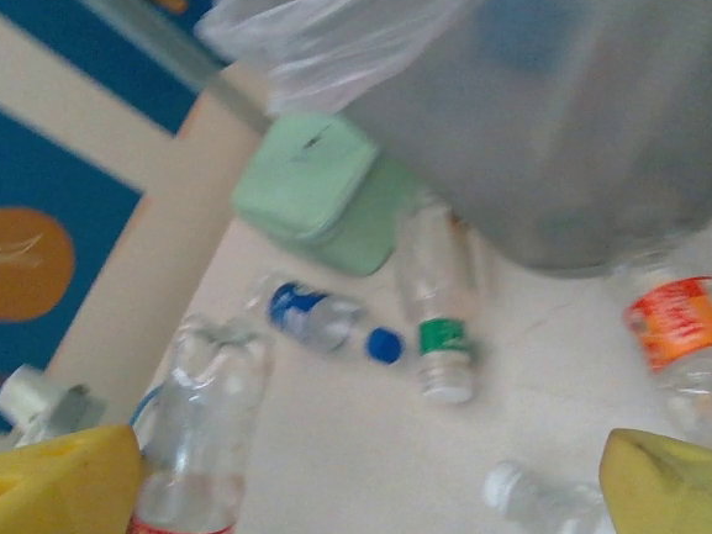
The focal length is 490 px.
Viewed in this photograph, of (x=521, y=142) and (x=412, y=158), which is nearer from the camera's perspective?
(x=521, y=142)

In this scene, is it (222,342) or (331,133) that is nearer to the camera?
(222,342)

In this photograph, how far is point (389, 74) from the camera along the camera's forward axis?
0.20 meters

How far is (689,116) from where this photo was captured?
251 millimetres

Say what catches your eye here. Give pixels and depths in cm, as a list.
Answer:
- blue-capped bottle [323, 320]: 47.5 cm
- green-labelled bottle [442, 315]: 38.3 cm
- white-capped bottle [552, 506]: 28.4 cm

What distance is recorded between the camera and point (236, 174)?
0.92 m

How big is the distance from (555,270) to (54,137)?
2.348 feet

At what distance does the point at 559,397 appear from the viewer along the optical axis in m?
0.34

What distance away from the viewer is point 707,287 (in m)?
0.26

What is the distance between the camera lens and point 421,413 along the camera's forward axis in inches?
16.05

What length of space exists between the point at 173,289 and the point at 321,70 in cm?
72.0

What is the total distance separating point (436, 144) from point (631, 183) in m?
0.12

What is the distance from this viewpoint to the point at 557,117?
22.7cm

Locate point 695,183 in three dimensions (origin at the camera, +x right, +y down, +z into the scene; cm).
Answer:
(20.7, -5.1, 29.1)

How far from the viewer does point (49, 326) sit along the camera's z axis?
0.72 meters

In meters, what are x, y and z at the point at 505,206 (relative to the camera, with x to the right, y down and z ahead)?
(0.093, -0.037, 0.299)

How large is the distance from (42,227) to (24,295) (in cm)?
10.1

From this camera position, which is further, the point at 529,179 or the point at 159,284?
the point at 159,284
